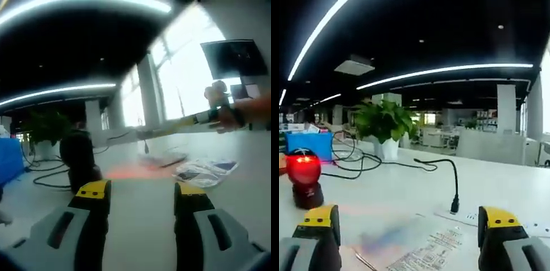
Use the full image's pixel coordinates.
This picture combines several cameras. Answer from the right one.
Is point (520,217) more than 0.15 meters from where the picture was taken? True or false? true
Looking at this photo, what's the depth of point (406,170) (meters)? roughly 0.616 meters
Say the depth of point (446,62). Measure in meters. roughly 3.602 meters
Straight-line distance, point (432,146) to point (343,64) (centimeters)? roughly 342.1 centimeters
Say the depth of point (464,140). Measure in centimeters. roughly 97.3 centimeters
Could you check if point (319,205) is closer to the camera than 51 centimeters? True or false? true
